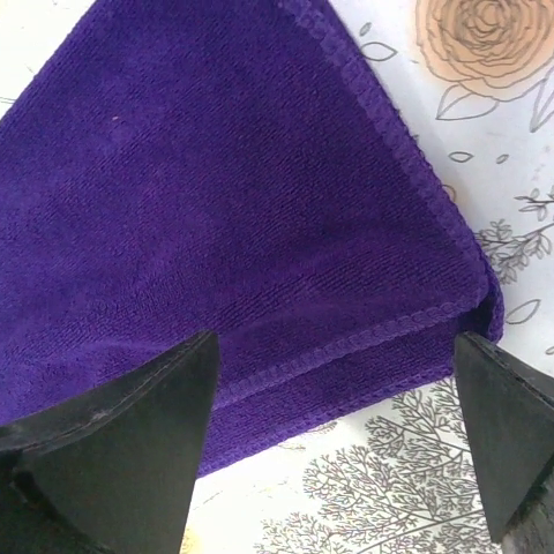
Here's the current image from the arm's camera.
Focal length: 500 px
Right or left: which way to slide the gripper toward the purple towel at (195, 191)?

From what I can see, left.

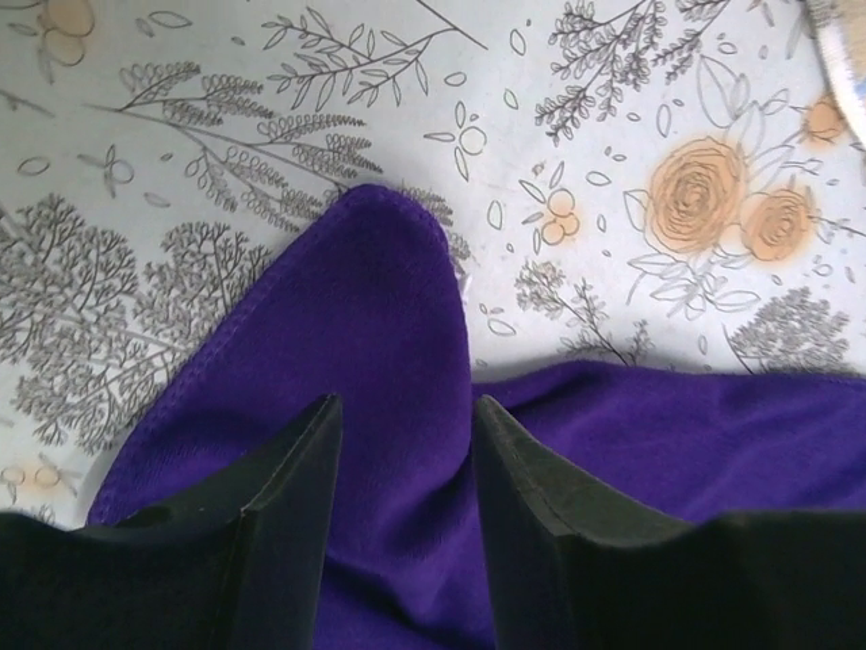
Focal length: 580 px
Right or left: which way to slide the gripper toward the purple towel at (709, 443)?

From what I can see, right.

